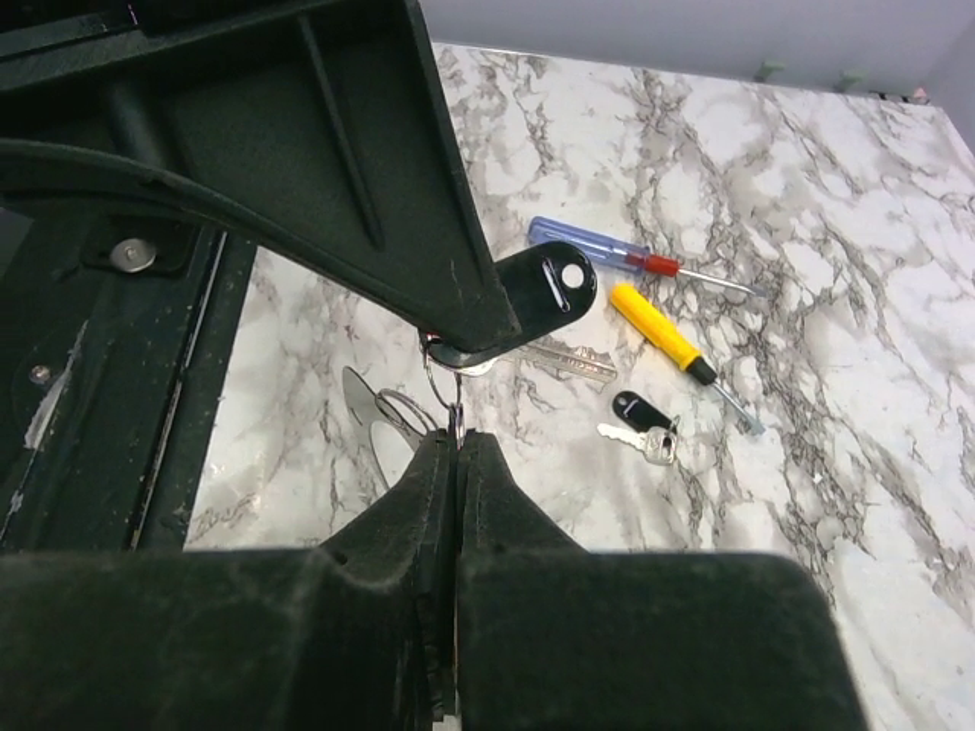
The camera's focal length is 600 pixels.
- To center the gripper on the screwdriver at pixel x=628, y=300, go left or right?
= right
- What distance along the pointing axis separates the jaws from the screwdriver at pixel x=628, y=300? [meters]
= 0.246
